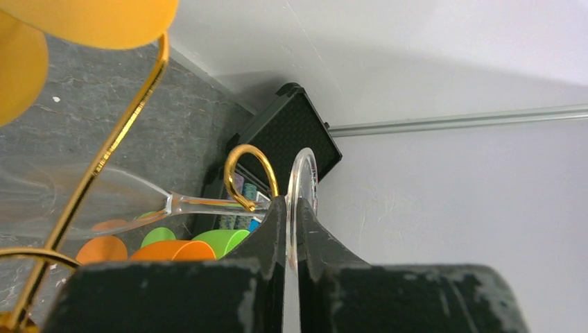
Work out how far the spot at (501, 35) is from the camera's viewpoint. About 48.4 cm from the camera.
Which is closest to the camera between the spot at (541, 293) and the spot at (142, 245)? Closer: the spot at (142, 245)
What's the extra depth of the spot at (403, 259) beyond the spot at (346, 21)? Approximately 31.4 cm.
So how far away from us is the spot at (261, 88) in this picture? I'd estimate 70.4 cm.
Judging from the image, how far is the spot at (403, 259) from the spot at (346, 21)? Close to 60.5 cm.
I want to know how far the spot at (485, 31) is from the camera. The camera is 47.9 cm from the spot at (485, 31).
